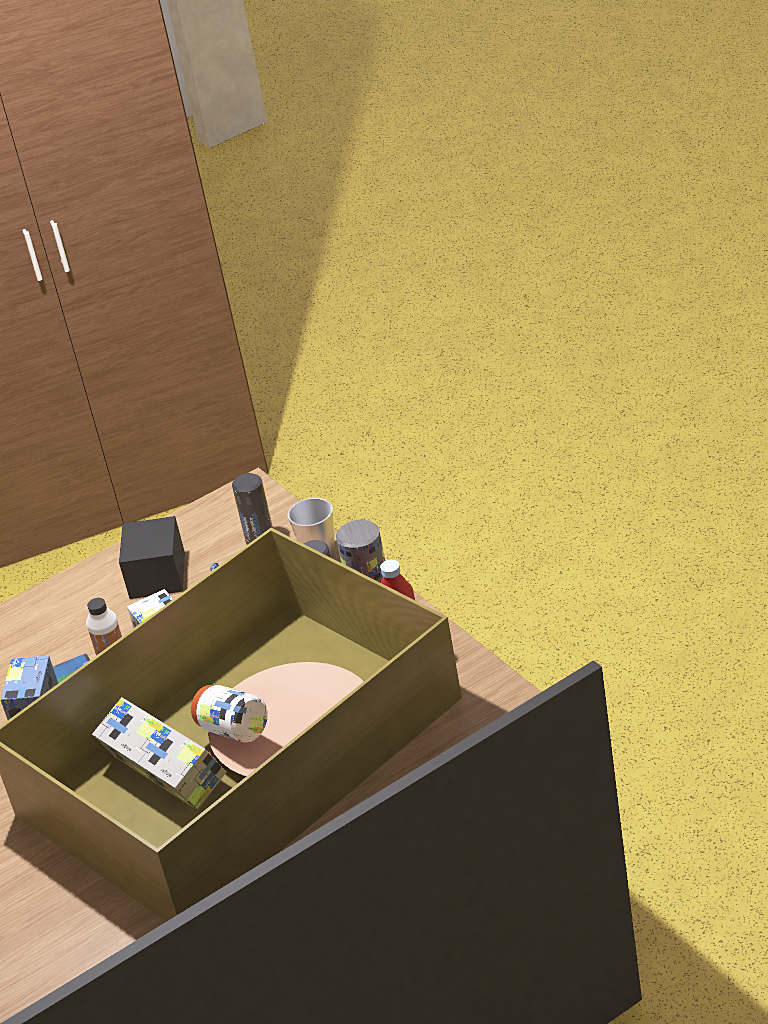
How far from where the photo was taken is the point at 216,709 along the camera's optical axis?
10.773 feet

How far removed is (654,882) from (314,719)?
81.8cm

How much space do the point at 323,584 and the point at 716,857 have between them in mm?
937

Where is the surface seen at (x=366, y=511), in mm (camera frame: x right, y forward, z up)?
(-40, 4815, 1)

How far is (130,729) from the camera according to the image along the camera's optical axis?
3.295 m

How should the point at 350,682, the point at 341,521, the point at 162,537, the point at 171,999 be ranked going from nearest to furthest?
the point at 171,999 → the point at 350,682 → the point at 162,537 → the point at 341,521

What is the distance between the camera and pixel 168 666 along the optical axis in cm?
343.8

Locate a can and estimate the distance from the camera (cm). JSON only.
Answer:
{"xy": [361, 547], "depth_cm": 353.9}

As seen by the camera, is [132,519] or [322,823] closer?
[322,823]

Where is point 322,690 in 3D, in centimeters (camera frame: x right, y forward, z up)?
(-9.9, 341.4, -28.6)

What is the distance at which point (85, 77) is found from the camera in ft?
14.076

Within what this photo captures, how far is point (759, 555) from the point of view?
14.719 ft

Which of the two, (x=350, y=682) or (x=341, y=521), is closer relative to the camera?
(x=350, y=682)

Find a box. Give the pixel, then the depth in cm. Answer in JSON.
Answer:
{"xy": [159, 753], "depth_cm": 324.5}

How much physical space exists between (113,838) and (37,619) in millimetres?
725

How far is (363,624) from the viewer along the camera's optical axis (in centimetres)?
345.3

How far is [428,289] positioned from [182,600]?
2.280 meters

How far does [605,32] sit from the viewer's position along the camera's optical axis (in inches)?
258.08

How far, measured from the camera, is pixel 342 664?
3.468 meters
